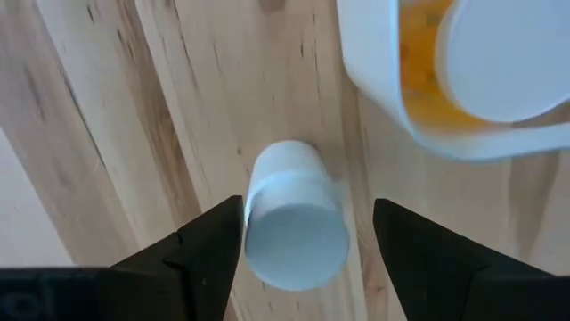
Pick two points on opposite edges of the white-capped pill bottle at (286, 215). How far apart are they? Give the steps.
True size ≈ 3.3 cm
Endpoints: (245, 215), (343, 215)
Size in the image = 343 - 245 = 98 px
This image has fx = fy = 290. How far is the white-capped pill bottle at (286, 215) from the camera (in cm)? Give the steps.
Distance = focal length * true size / size in the image = 290 * 3.3 / 98 = 9.8 cm
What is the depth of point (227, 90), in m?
0.148
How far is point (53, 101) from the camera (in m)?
0.147
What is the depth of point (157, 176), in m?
0.161
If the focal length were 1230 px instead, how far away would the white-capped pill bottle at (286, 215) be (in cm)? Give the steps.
Distance = focal length * true size / size in the image = 1230 * 3.3 / 98 = 41.4 cm
